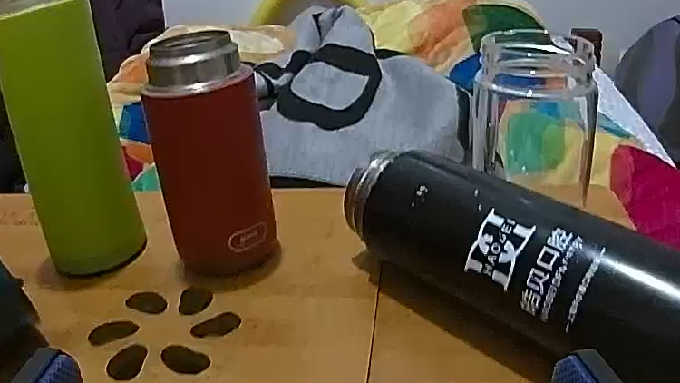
the red flask measured width: 58 millimeters.
the red flask span: 131 millimeters.
